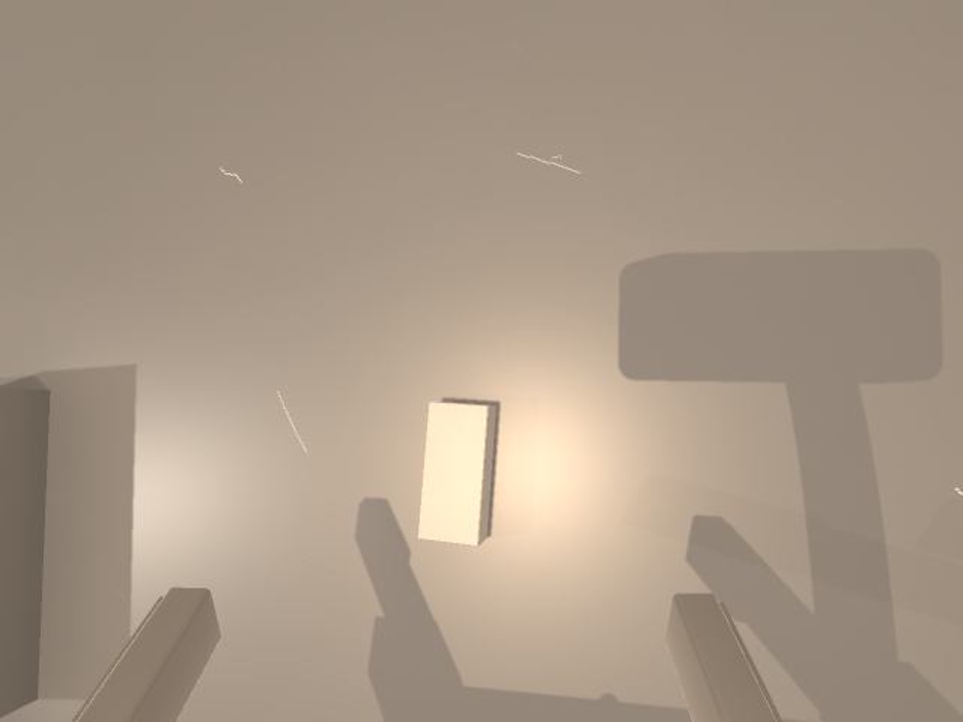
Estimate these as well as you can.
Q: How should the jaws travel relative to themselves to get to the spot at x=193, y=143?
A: 123 mm to the left; 97 mm up; 174 mm forward
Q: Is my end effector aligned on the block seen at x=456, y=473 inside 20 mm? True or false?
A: true
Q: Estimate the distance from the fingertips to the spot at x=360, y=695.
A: 115 mm
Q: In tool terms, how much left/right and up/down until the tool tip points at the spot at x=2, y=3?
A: 238 mm to the left; 162 mm up
